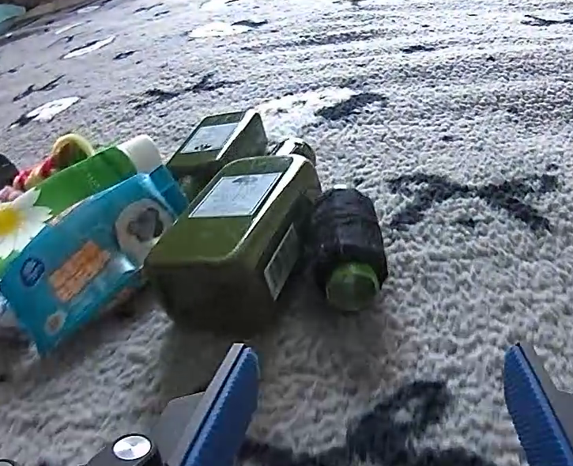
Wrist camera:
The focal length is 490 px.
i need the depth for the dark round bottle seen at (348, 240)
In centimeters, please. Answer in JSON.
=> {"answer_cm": 16.5}
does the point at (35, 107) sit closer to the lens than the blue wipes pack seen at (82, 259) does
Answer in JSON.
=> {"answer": false}
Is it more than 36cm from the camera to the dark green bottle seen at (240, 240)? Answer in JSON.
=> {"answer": false}
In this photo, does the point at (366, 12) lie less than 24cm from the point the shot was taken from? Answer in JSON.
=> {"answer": false}
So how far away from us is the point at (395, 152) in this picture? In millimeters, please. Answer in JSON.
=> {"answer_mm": 257}
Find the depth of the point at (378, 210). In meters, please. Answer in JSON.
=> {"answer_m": 0.215}
